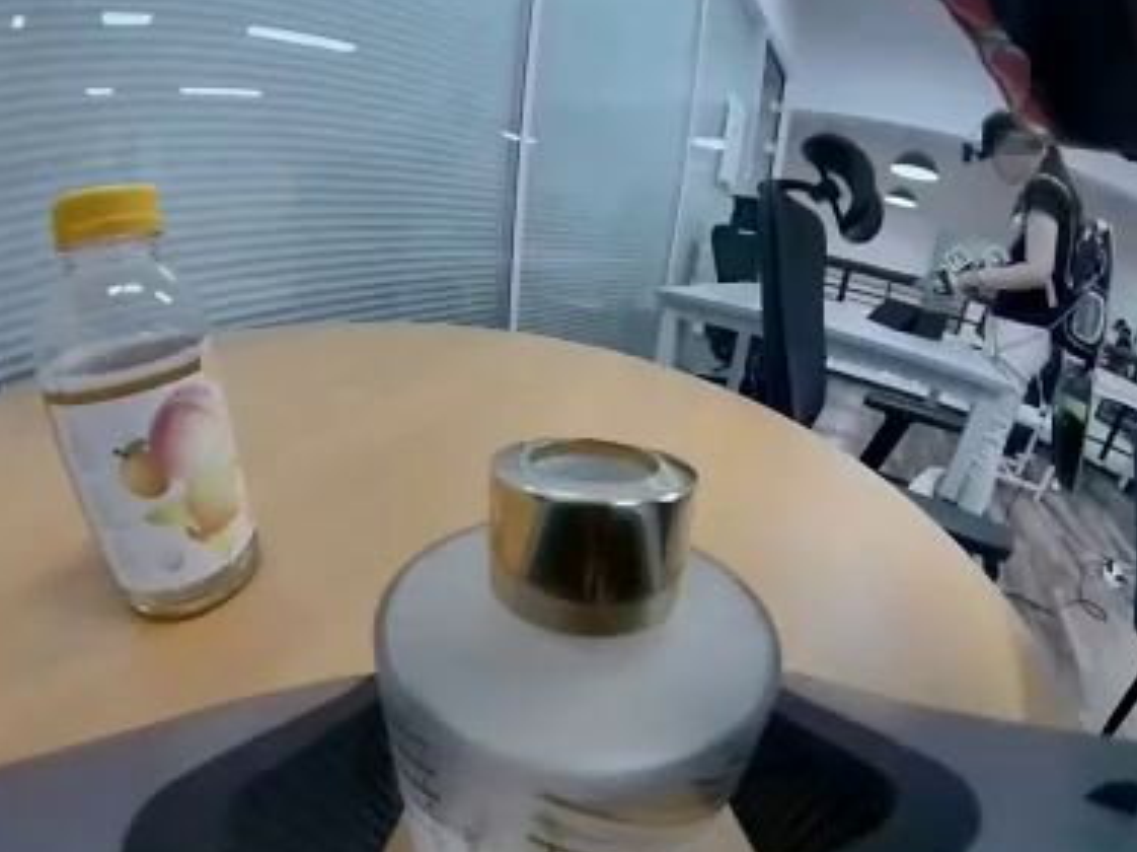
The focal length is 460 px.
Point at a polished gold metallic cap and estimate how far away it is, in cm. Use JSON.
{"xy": [594, 524], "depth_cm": 5.2}
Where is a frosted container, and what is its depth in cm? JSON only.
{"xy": [576, 740], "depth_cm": 4.9}
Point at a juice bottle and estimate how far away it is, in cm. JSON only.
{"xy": [147, 436], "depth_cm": 12.9}
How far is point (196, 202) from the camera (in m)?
0.523
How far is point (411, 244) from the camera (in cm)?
88.6
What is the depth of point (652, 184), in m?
1.598
